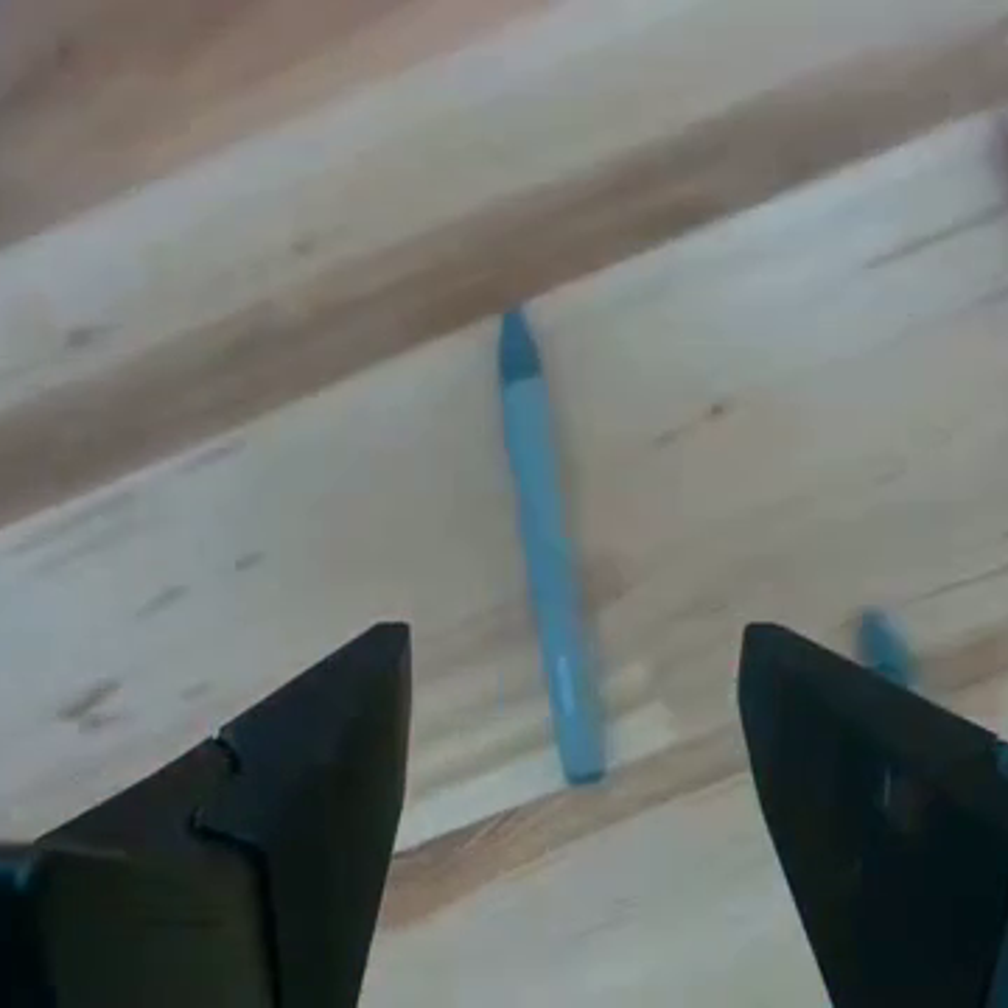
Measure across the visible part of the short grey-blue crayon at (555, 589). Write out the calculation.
Actual size ≈ 8.8 cm
Edges: (507, 316), (590, 782)
Apparent size = sqrt((590 - 507)^2 + (782 - 316)^2) = 473 px
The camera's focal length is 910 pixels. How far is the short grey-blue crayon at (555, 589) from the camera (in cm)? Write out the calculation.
Depth = focal length * actual size / apparent size = 910 * 8.8 / 473 = 16.9 cm
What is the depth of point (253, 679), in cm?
17.3
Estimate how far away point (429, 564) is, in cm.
16.9
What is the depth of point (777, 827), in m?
0.095
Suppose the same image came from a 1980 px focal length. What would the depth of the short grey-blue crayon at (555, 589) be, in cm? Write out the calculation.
Depth = focal length * actual size / apparent size = 1980 * 8.8 / 473 = 36.8 cm
